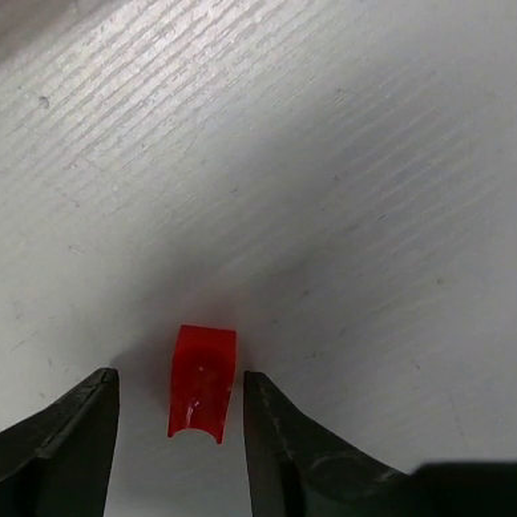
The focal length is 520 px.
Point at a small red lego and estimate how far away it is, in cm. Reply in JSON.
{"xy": [202, 380], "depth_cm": 14.0}
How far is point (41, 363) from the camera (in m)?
0.155
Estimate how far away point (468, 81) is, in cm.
11.9
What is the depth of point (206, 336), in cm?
14.3
